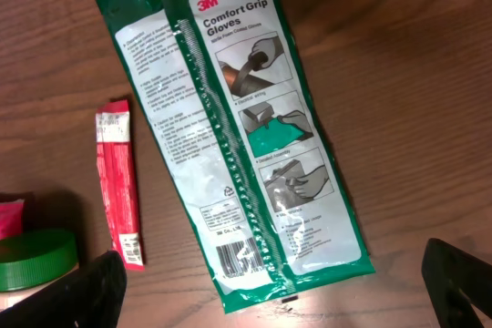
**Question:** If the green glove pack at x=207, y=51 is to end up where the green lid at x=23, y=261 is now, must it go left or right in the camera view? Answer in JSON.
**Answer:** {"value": "left"}

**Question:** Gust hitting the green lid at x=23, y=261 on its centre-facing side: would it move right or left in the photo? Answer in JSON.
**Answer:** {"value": "left"}

